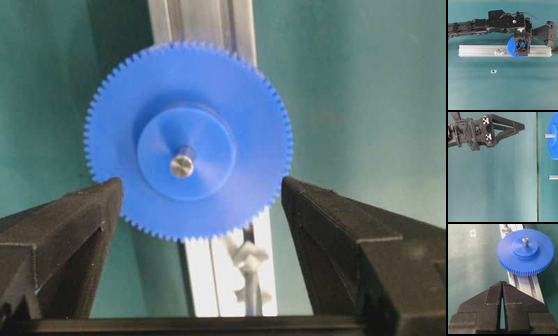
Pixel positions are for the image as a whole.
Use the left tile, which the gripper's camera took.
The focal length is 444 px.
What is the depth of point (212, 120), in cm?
24.2
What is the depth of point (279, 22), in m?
0.28
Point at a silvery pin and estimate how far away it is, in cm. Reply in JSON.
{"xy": [183, 165], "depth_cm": 23.3}
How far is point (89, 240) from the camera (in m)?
0.14
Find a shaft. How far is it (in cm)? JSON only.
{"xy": [252, 301], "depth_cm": 28.9}
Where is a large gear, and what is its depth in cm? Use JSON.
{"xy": [209, 91], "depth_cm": 24.6}
